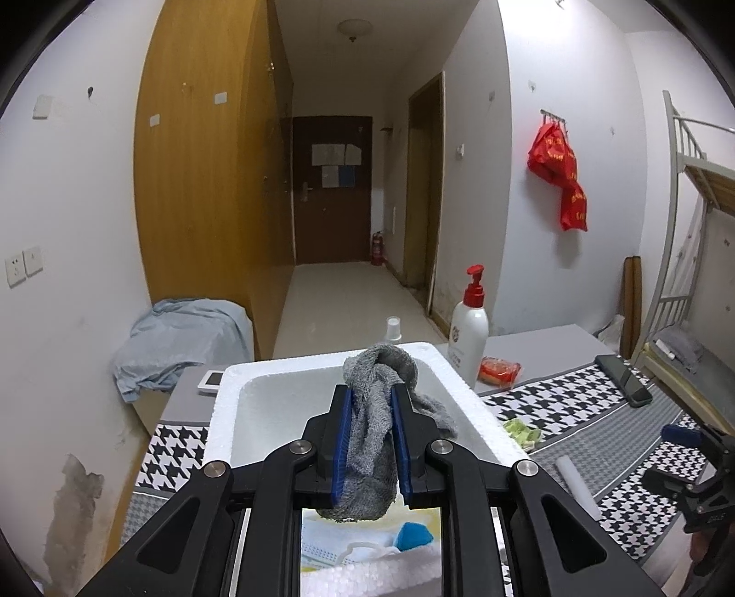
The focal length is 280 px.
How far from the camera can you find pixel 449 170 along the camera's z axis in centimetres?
173.6

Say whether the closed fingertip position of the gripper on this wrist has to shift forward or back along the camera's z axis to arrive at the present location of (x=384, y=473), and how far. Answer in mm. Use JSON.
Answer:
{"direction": "back", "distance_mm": 34}

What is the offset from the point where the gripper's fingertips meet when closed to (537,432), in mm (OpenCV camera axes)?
(222, 115, 174)

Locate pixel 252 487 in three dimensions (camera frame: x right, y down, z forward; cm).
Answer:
(-3.2, 4.6, 6.3)

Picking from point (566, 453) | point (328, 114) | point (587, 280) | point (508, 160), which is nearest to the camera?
point (566, 453)

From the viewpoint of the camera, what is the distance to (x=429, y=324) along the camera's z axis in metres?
2.266

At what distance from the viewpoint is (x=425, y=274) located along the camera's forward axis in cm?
289.2

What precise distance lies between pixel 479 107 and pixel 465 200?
62.9 cm

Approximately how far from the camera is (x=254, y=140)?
1255 millimetres

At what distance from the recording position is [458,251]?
1.800 m

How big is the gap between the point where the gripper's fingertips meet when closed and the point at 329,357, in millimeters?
97

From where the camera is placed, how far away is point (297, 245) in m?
3.705

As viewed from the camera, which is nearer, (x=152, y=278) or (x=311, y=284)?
(x=152, y=278)

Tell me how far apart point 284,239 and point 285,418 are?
2.775 meters

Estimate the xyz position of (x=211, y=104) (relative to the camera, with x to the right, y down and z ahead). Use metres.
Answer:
(-0.713, -0.970, 0.842)

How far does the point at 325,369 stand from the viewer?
0.686ft

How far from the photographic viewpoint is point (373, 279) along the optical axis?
3.266 m

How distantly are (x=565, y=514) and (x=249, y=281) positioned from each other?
144.8 centimetres

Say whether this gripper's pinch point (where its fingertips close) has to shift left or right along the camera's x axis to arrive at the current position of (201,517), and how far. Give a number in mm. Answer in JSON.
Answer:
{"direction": "left", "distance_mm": 39}

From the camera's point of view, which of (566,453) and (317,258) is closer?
(566,453)

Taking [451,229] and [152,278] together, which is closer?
[152,278]

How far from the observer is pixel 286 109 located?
7.776 feet

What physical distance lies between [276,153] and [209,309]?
1.644 meters

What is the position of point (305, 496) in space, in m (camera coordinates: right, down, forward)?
(-0.017, 0.047, 0.063)

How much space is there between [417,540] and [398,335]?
10.21 inches

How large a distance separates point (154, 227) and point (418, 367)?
56.97 inches

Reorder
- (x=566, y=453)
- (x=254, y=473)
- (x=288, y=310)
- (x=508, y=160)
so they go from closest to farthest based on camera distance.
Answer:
(x=254, y=473)
(x=566, y=453)
(x=508, y=160)
(x=288, y=310)
